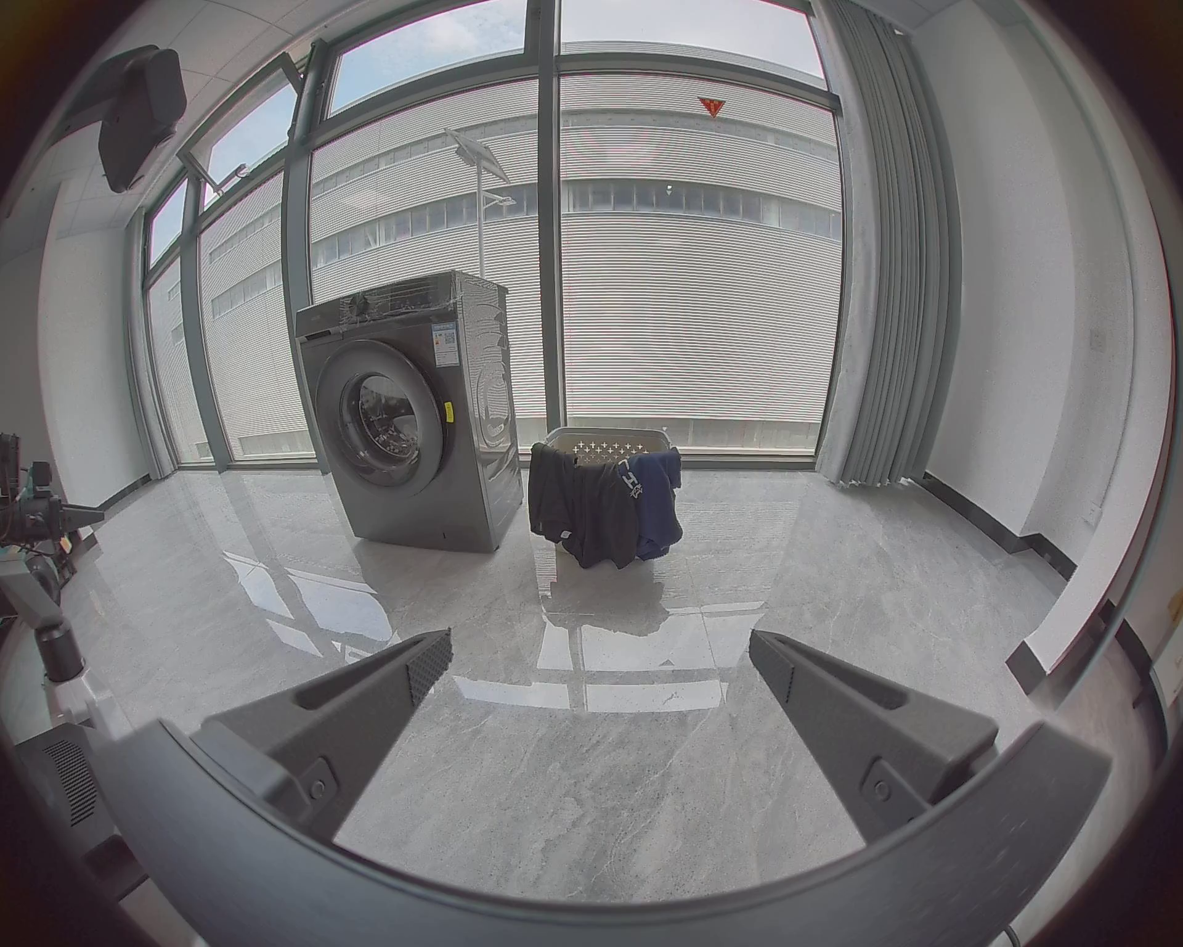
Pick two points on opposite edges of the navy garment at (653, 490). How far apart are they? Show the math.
True size: about 27.9 cm
Edges: (646, 453), (666, 553)
Size in the image = sqrt((666 - 646)^2 + (553 - 453)^2) = 102 px
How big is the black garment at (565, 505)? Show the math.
True size: about 29.2 cm
Edges: (528, 505), (634, 505)
Size in the image = 634 - 528 = 106 px
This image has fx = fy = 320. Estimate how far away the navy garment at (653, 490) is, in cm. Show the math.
Distance = focal length * true size / size in the image = 320 * 27.9 / 102 = 87.5 cm
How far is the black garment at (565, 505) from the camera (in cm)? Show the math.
Distance = focal length * true size / size in the image = 320 * 29.2 / 106 = 88.2 cm
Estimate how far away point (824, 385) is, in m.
1.476
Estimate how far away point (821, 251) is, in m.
1.182
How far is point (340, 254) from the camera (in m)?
1.243
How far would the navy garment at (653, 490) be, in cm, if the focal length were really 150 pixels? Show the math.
Distance = focal length * true size / size in the image = 150 * 27.9 / 102 = 41.0 cm
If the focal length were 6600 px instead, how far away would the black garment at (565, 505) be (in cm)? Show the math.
Distance = focal length * true size / size in the image = 6600 * 29.2 / 106 = 1818.1 cm
